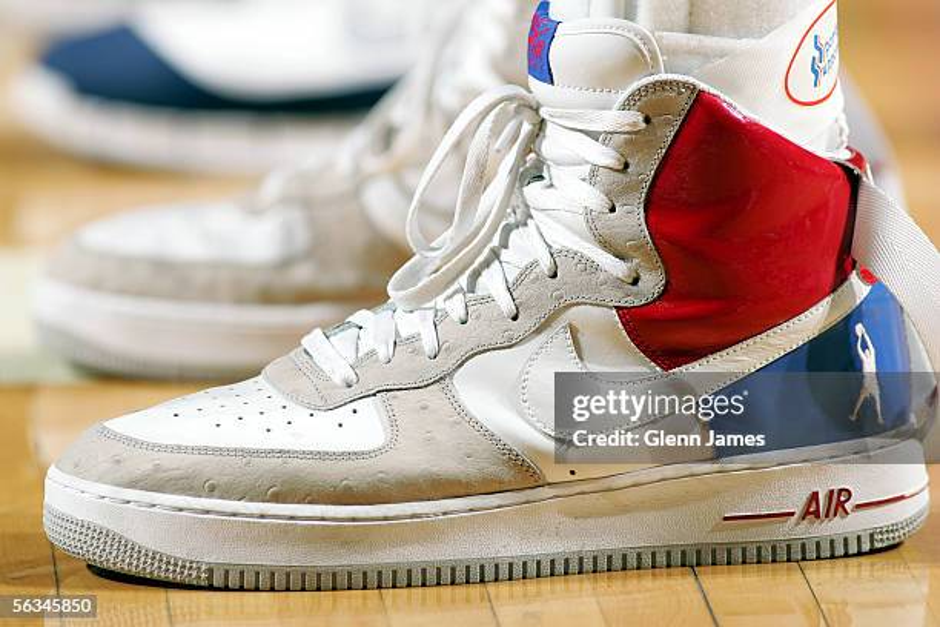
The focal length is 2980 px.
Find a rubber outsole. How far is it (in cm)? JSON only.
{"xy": [450, 573], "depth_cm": 112.8}
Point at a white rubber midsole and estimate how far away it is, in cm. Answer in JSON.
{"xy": [519, 517], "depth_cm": 112.5}
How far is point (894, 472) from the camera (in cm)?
114.2
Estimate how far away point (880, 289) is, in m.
1.15
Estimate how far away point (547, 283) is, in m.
1.12
